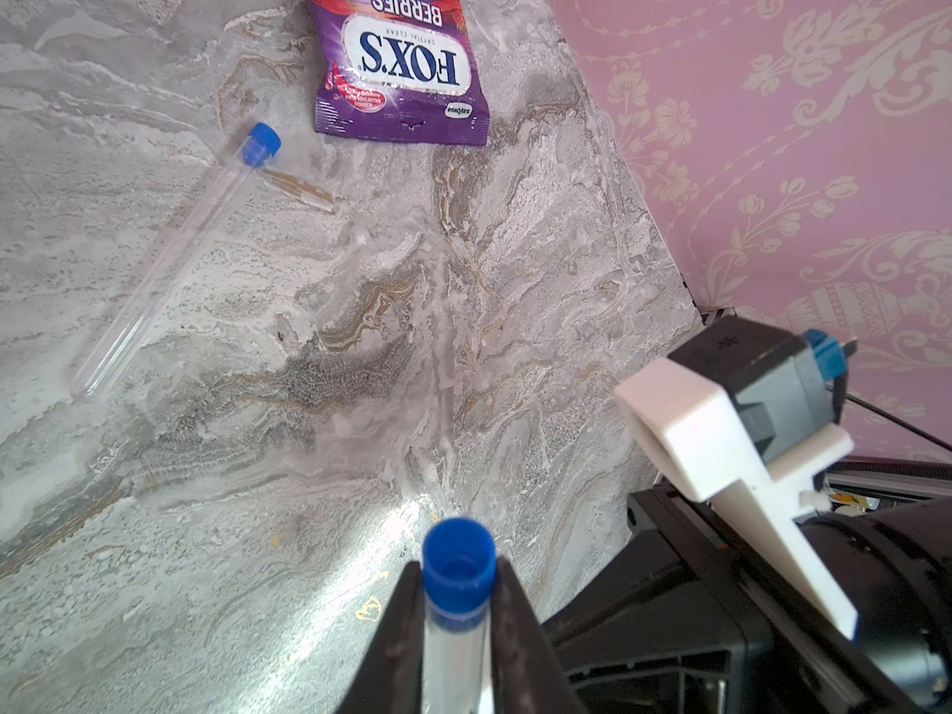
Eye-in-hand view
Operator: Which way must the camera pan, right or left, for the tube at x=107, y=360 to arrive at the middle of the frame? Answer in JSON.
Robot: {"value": "left"}
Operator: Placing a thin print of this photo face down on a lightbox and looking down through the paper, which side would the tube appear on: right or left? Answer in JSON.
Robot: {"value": "right"}
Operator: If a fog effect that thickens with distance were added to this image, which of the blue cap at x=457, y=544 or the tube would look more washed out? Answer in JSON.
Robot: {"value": "the tube"}
